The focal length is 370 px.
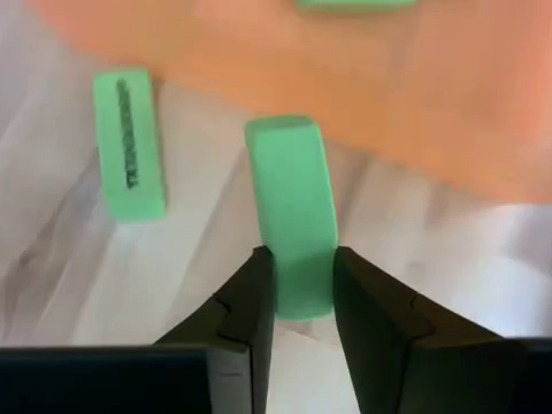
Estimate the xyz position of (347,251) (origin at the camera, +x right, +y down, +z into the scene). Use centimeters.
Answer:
(2.0, 1.2, 10.6)

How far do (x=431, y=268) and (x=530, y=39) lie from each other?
0.125 metres

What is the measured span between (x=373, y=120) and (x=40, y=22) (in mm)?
144

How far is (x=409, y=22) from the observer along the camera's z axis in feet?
0.577

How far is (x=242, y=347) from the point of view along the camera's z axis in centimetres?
5.6

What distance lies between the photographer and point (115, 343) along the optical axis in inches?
5.69

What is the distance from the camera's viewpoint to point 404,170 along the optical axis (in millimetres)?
170

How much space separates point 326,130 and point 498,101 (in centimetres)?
8.8

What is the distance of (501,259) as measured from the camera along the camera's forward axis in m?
0.174

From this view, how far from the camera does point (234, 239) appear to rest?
0.509 ft

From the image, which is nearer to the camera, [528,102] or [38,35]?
[38,35]

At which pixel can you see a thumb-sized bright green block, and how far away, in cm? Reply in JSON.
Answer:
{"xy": [293, 213], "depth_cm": 10.7}

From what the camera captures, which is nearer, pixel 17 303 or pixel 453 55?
pixel 17 303

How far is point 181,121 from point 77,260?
2.69 inches

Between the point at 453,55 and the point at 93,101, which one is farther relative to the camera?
the point at 453,55

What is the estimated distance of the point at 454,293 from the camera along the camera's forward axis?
0.553ft

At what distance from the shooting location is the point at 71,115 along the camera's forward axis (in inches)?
5.88

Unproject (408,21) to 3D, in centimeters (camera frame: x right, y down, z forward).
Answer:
(6.2, -8.7, 17.6)
